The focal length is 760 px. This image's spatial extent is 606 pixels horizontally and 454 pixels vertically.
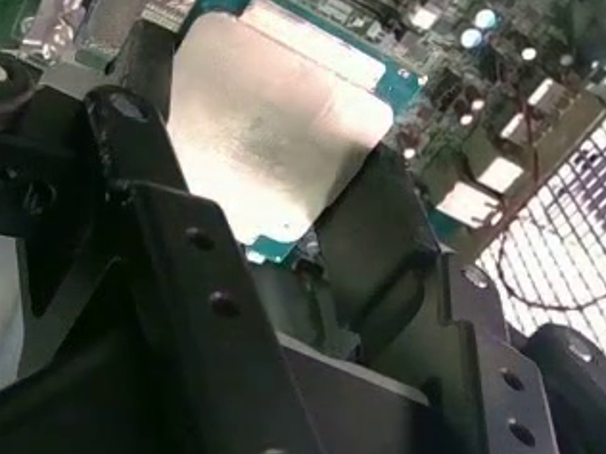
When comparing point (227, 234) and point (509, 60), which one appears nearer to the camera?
point (227, 234)

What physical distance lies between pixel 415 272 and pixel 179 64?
0.178ft

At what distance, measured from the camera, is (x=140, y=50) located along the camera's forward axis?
0.130 m

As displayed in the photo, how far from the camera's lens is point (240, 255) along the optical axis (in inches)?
3.46

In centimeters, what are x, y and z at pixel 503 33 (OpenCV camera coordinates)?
(8.2, -8.0, 31.9)

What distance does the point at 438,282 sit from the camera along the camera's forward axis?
0.120 metres

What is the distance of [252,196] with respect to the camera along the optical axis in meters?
0.151

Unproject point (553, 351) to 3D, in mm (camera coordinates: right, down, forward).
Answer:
(36, 18, 118)

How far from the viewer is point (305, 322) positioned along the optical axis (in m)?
0.370

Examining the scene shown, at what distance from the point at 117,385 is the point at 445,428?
1.58 inches

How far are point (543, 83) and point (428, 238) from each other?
0.690 feet

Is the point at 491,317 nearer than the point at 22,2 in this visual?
Yes

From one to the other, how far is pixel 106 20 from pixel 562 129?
0.630 ft

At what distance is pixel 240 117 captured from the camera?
14.0 cm

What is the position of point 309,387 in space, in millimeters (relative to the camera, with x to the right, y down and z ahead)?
(1, 18, 87)

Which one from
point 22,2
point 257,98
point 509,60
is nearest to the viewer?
point 257,98

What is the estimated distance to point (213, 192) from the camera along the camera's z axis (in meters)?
0.150

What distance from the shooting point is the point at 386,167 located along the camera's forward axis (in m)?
0.146

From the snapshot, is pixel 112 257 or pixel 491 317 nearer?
pixel 112 257

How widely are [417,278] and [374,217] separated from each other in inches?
0.74

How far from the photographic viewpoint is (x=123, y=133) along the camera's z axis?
0.101 m

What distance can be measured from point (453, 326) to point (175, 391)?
0.050 meters

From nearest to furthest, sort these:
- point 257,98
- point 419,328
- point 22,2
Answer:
1. point 419,328
2. point 257,98
3. point 22,2
